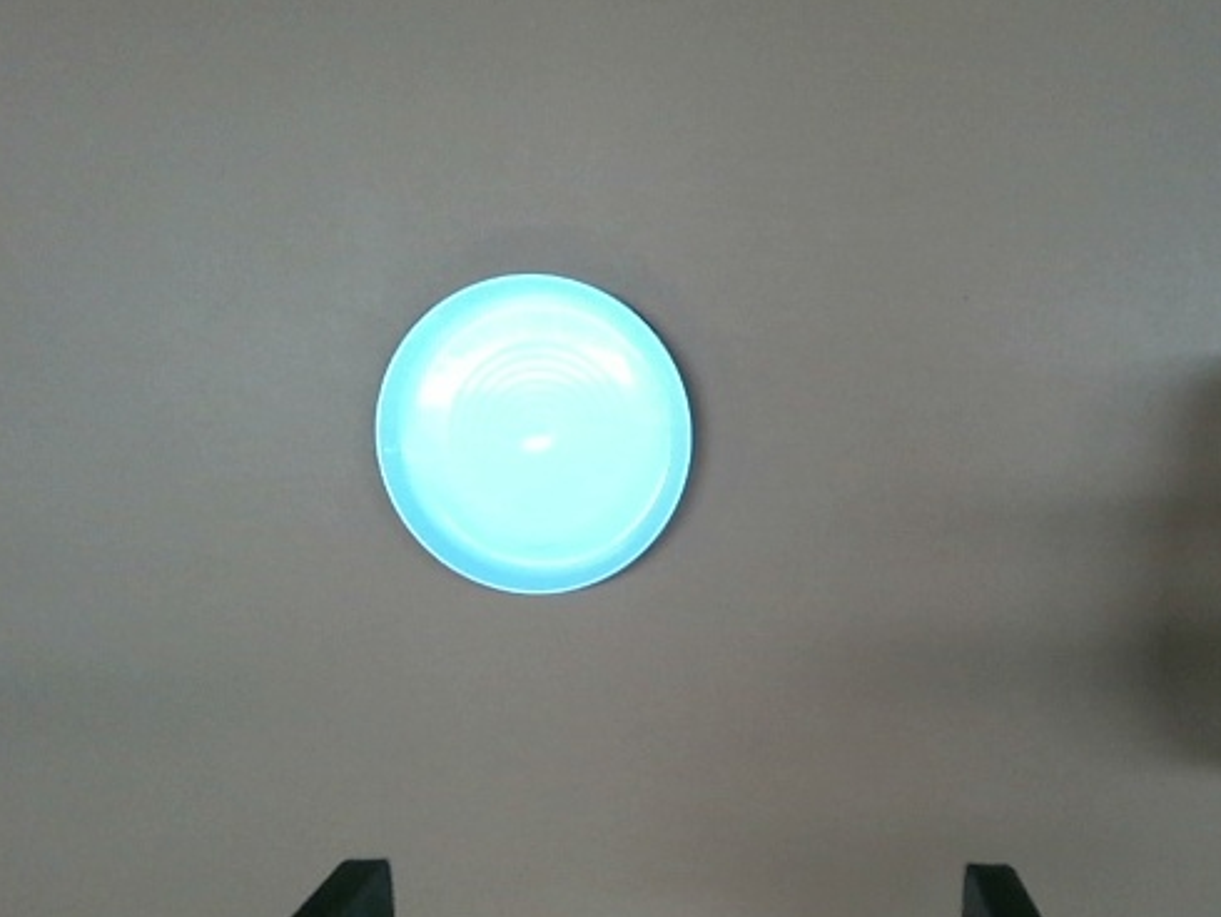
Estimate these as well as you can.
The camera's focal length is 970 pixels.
What's the distance to the blue plate at (534, 434) from the camera position, in inches?
Answer:
22.8 in
For a two-finger grasp, how wide is the blue plate at (534, 434), in inches?
Answer:
7.4 in
